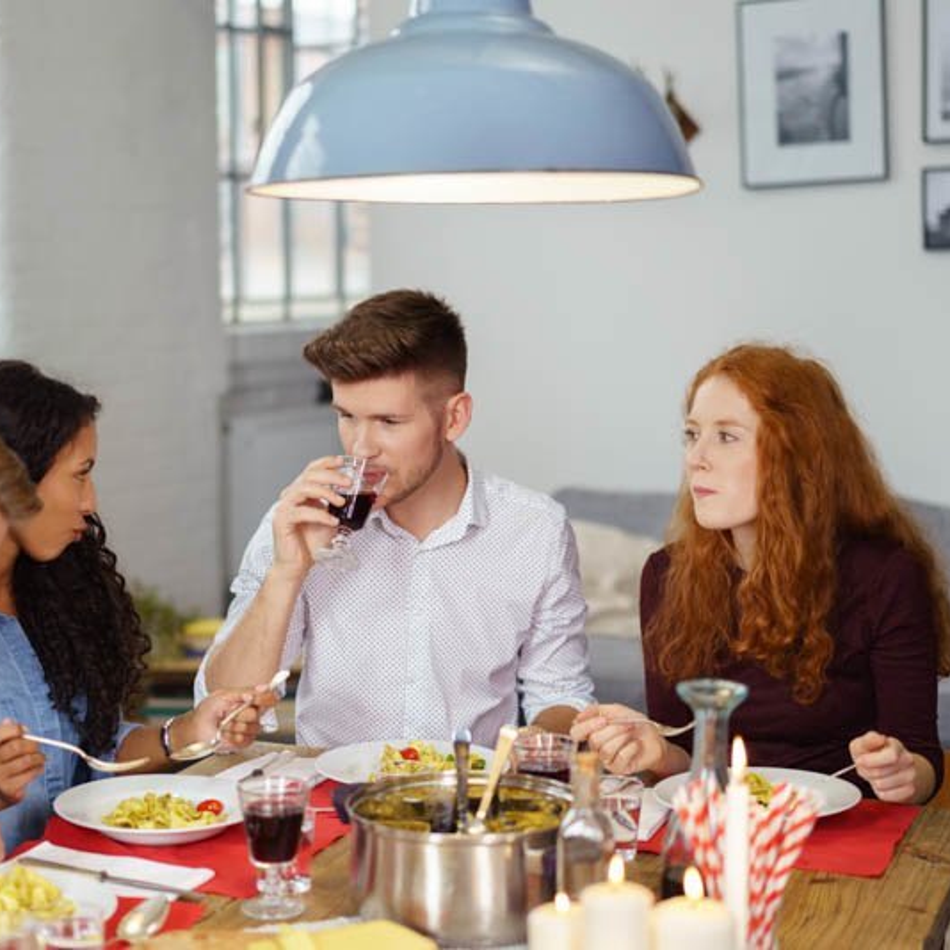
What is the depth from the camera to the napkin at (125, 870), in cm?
196.2
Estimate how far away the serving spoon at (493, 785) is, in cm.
177.7
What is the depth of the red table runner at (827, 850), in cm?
210.0
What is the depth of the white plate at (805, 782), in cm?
223.0
